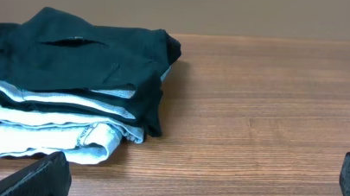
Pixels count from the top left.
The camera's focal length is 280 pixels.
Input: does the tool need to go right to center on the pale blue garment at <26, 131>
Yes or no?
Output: no
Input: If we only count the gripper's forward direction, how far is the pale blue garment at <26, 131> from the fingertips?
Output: Approximately 168 millimeters.
